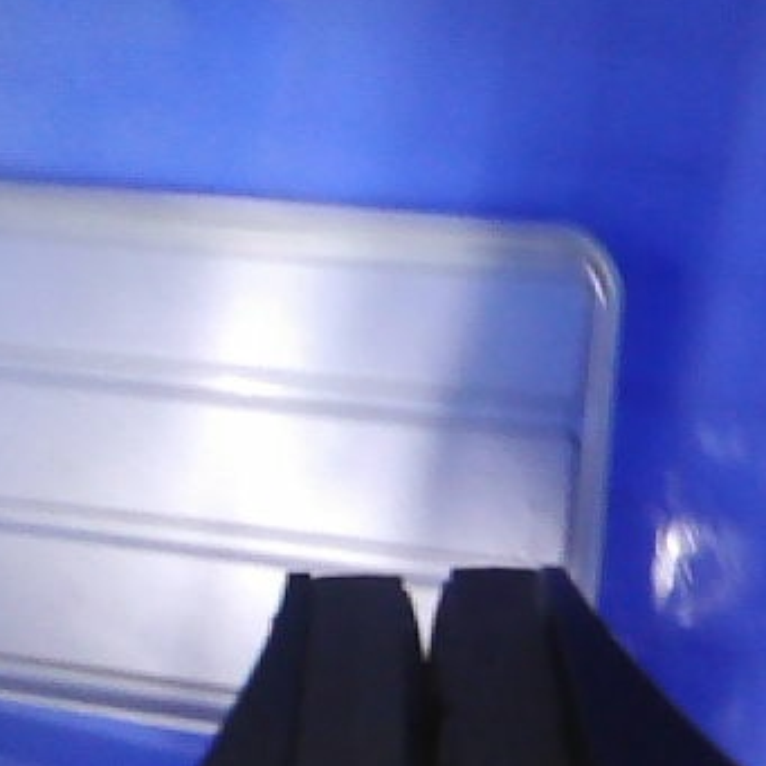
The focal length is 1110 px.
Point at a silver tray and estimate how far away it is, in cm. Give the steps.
Position in the image: (95, 409)
Opposite edges: (175, 718), (221, 199)
Size in the image = sqrt((221 - 175)^2 + (718 - 199)^2) = 521 px
Real size: about 14.2 cm
Depth = focal length * real size / size in the image = 1110 * 14.2 / 521 = 30.3 cm
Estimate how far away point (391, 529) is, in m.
0.294
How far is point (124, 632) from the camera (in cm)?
30.7
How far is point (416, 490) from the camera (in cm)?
29.5
